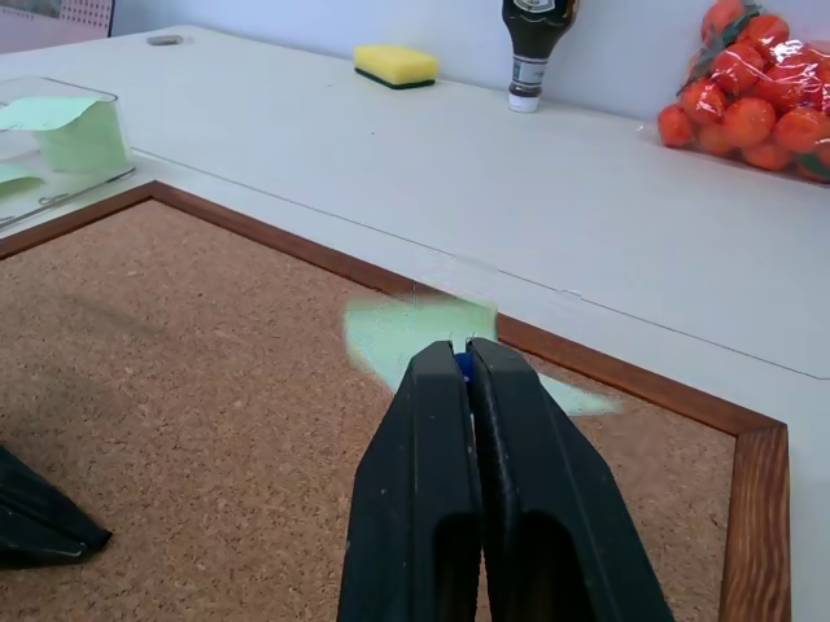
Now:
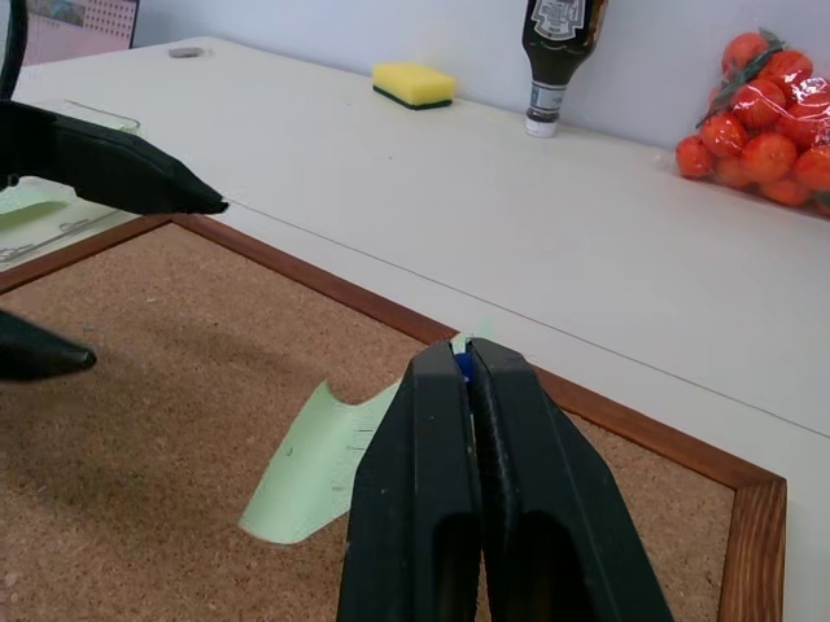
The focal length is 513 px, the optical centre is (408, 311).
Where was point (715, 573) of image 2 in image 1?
[720, 515]
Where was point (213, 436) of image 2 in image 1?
[199, 401]
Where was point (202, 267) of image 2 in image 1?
[184, 241]
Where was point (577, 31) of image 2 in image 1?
[557, 3]
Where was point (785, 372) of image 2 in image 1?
[779, 326]
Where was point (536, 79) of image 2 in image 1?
[517, 53]
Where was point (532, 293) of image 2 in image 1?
[522, 258]
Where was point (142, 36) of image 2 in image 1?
[120, 26]
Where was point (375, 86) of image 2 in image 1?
[357, 68]
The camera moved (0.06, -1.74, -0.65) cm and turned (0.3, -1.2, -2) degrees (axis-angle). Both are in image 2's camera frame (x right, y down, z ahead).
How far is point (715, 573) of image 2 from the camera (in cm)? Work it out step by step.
In image 1: (720, 515)
Lens distortion: small
Corrected for the turn = (720, 515) rotated by (-0.3, 1.2, 2) degrees = (728, 532)
Disparity in y = 532 - 573 = -41 px
Pixels from centre = 532 - 311 = 221 px
Depth = (focal length × move down - pixels from centre × move ahead) / disparity = (513 × (-1.74) - 221 × (-0.65)) / (-41) = (-892.62 - (-143.65)) / (-41) = -748.97 / (-41) = 18.3 cm
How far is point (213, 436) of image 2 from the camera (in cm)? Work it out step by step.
In image 1: (199, 401)
Lens distortion: small
Corrected for the turn = (199, 401) rotated by (-0.3, 1.2, 2) degrees = (208, 396)
Disparity in y = 396 - 436 = -40 px
Pixels from centre = 396 - 311 = 85 px
Depth = (focal length × move down - pixels from centre × move ahead) / disparity = (513 × (-1.74) - 85 × (-0.65)) / (-40) = (-892.62 - (-55.25)) / (-40) = -837.37 / (-40) = 20.9 cm
